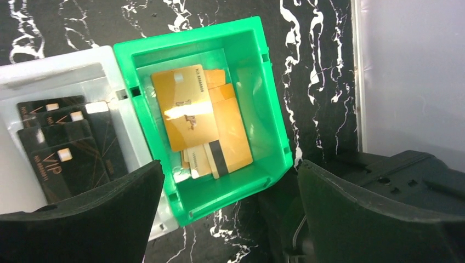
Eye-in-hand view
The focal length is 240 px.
- To turn away from the dark credit card seen at (92, 112), should the wrist camera pan right or left?
- right
- If this photo were rotated a quarter turn counterclockwise, would the yellow-orange card seen at (180, 84) end up above or below the dark credit card seen at (92, 112)?
- above
- To shift a zoomed-in viewing window from the thin credit card seen at (68, 166) over to the yellow-orange card seen at (180, 84), would the window move right or left?
- right
